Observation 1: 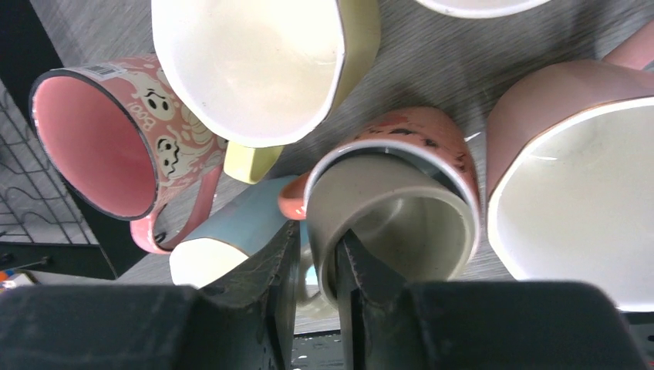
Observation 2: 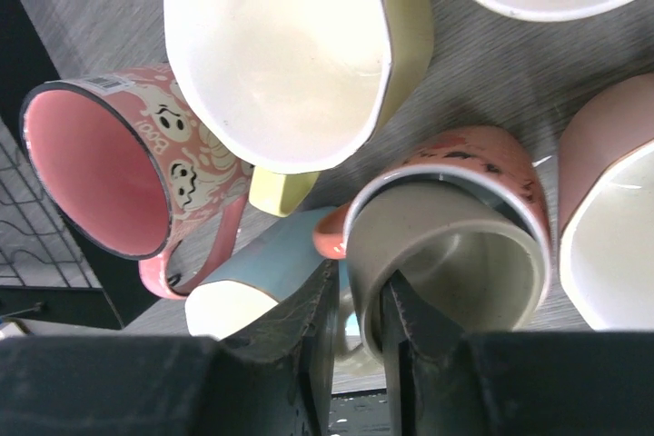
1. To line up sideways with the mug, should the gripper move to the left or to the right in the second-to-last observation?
Left.
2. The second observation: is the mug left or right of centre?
Left.
